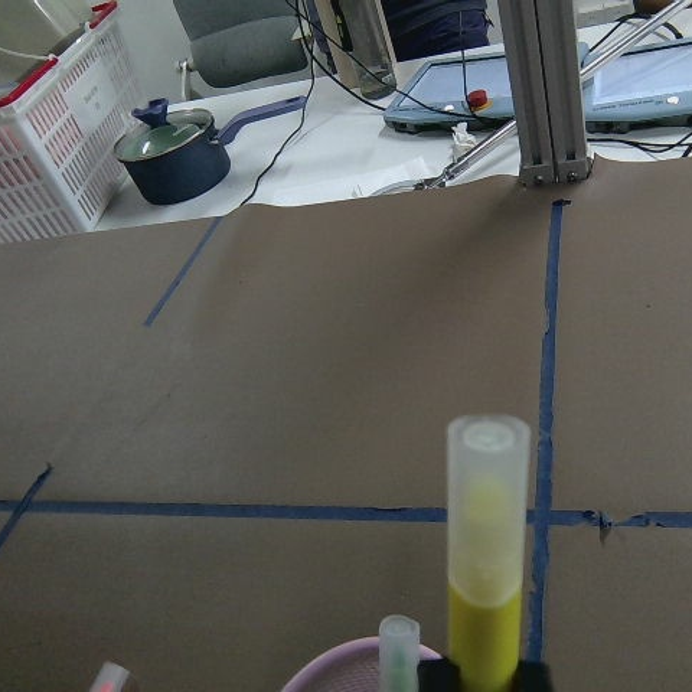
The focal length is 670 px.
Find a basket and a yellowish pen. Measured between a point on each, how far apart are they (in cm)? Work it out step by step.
Basket: pixel (28, 160), depth ≈ 96.5 cm
Yellowish pen: pixel (485, 578), depth ≈ 14.4 cm
Gap across the image ≈ 66.9 cm
Depth gap = 96.5 - 14.4 = 82.1 cm
Total distance = sqrt(gap across the image^2 + depth gap^2) = sqrt(66.9^2 + 82.1^2) = 105.9 cm
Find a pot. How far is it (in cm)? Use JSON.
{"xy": [176, 157], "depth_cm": 103.6}
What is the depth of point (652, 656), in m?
0.331
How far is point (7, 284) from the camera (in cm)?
80.8
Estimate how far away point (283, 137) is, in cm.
117.3
